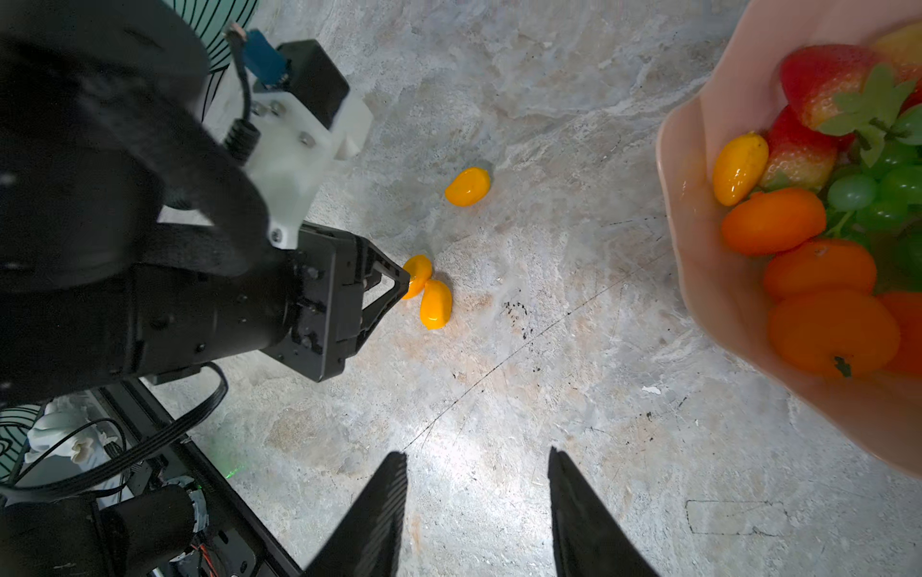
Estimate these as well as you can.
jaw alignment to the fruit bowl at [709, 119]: Right: 0.145 m, up: 0.083 m
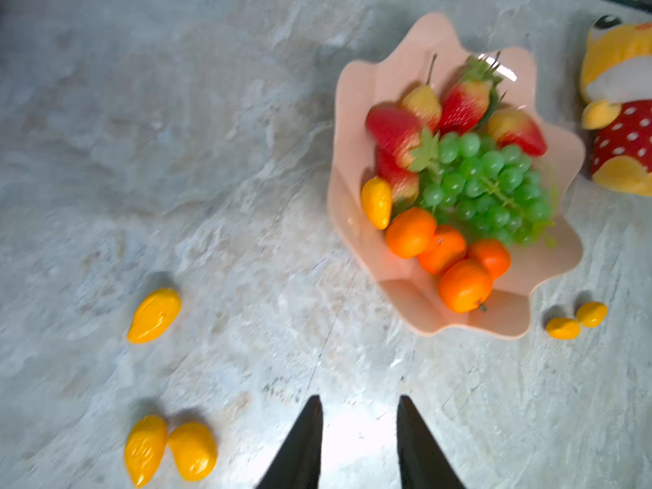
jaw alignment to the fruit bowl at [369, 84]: Right: 0.011 m, up: 0.101 m
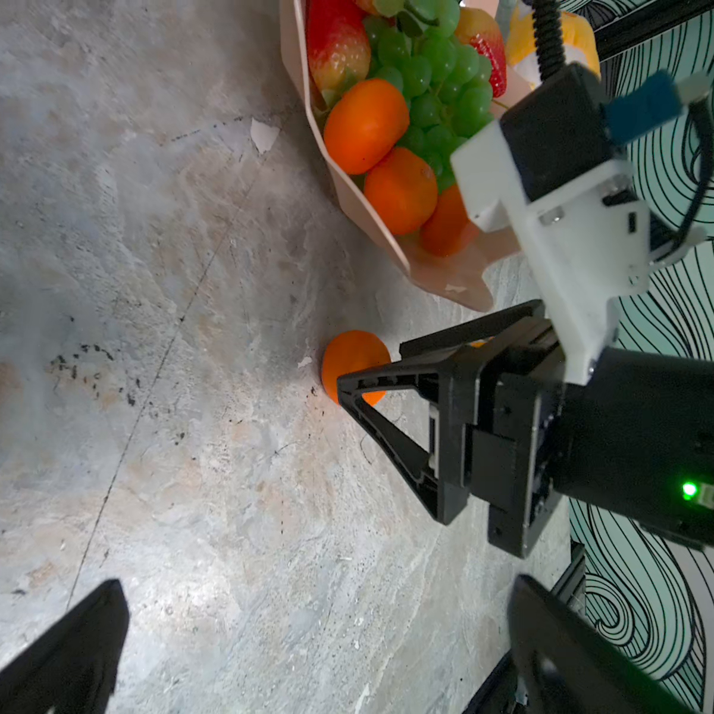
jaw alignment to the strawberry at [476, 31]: Right: 0.104 m, up: 0.152 m
